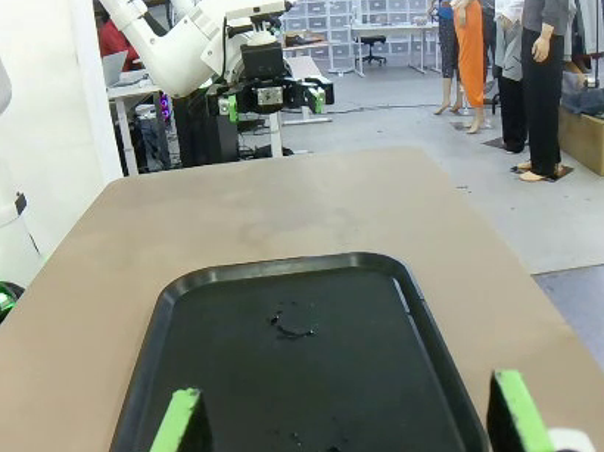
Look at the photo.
How far does the camera sit from the spot at (x=569, y=183), in centimeters? Tell me briefly.
Looks like 297.2 cm.
Which is at a greater distance from the camera, the spot at (x=282, y=249) or the spot at (x=78, y=40)? Tell me briefly.
The spot at (x=78, y=40).
What is the true 3D distance from the spot at (x=282, y=249) to the spot at (x=78, y=40), in centimeters? Tell me briefly.
~146.6 cm
Is the spot at (x=280, y=429) set back farther from the camera than the spot at (x=401, y=53)? Write 1 for yes and 0 for no.
0
I want to know how far the spot at (x=177, y=298) is from the camera. Measure in centimeters. Tell me briefly.
About 54.7 cm.
Camera-to-spot at (x=435, y=262) range, in centimeters? Tell me briefly.
56.1 cm or so.
How far off is the spot at (x=401, y=53) from the spot at (x=435, y=262), in centimeters? Tell me briefly.
I get 578.1 cm.
